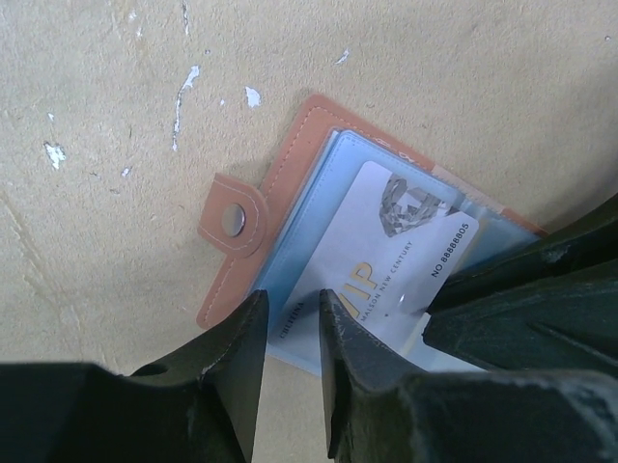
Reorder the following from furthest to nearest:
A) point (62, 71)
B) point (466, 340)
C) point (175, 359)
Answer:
point (466, 340), point (62, 71), point (175, 359)

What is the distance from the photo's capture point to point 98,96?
126mm

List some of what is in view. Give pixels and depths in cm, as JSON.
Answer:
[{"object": "card holder", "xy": [290, 183], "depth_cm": 14.7}]

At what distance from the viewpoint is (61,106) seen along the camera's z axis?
12.5 cm

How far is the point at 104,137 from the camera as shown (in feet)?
0.426

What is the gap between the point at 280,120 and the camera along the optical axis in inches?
5.53

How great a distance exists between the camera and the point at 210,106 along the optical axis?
0.134m

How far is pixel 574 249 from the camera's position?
0.142m

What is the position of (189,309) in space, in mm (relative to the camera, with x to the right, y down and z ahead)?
(-51, 31, 154)

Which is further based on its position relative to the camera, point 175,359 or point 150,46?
point 150,46

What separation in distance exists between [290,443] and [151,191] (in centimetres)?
13.7

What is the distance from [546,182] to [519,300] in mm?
72

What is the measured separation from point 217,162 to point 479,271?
0.116 m

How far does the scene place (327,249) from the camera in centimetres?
14.6

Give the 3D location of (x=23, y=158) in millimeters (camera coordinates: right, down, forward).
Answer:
(-99, -26, 126)

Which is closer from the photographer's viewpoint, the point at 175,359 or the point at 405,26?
the point at 175,359

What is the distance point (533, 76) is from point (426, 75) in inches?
1.94

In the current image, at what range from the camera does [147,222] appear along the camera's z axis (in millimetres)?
141
